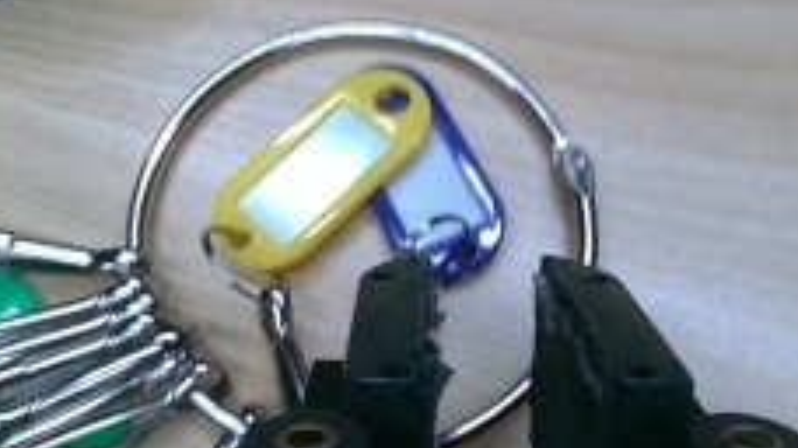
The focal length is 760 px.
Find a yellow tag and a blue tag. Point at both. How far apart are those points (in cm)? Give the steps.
Yellow tag: pixel (288, 197), depth ≈ 13.9 cm
Blue tag: pixel (439, 204), depth ≈ 13.9 cm
Gap in the image plane ≈ 2.7 cm
Depth gap = 13.9 - 13.9 = 0.0 cm
Straight-line distance = √(gap in the image plane² + depth gap²) = √(2.7² + 0.0²) = 2.7 cm
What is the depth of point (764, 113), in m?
0.15
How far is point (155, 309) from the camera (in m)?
0.13
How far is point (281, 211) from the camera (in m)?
0.14
